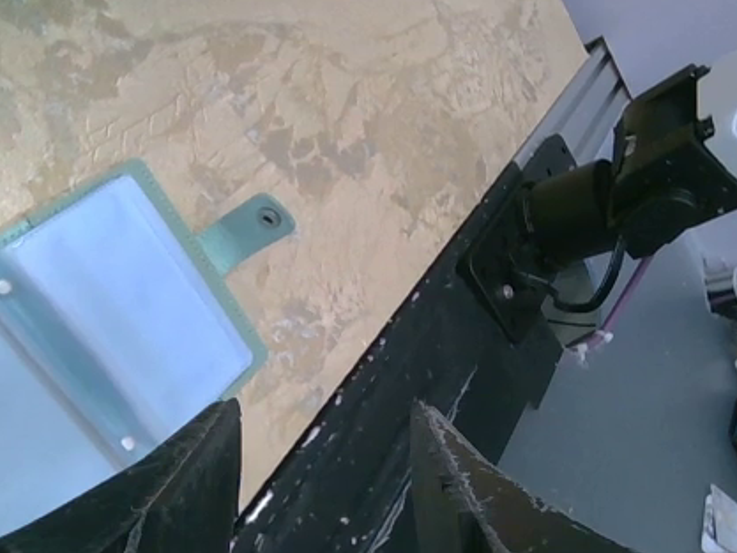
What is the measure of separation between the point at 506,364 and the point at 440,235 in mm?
93

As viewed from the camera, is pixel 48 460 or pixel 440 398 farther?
pixel 440 398

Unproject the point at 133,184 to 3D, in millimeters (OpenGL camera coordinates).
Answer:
(-93, 36, -273)

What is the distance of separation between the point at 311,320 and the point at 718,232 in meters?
0.574

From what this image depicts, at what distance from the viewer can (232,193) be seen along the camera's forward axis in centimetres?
32.4

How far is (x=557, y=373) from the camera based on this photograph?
0.486 m

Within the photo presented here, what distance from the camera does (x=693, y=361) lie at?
0.674 m

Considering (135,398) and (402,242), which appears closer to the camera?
(135,398)

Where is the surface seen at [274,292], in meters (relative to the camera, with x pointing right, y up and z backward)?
(-0.045, -0.008, -0.328)

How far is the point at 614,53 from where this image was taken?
70.1 centimetres

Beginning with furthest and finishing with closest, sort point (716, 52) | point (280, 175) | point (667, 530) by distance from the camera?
point (716, 52), point (667, 530), point (280, 175)

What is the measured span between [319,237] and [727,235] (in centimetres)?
56.1

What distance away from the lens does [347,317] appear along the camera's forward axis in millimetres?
359

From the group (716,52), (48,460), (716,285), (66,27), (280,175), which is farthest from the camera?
(716,285)

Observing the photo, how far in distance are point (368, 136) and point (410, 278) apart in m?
0.086

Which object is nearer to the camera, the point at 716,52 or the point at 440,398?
the point at 440,398

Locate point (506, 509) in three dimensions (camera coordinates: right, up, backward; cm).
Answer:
(1.8, -3.0, -8.8)

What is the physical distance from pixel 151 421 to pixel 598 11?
610mm

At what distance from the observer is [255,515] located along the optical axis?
0.947ft

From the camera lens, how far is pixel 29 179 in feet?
0.839

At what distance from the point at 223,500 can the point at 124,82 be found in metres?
0.228

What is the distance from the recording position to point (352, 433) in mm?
339

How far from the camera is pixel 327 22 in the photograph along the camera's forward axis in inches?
15.91
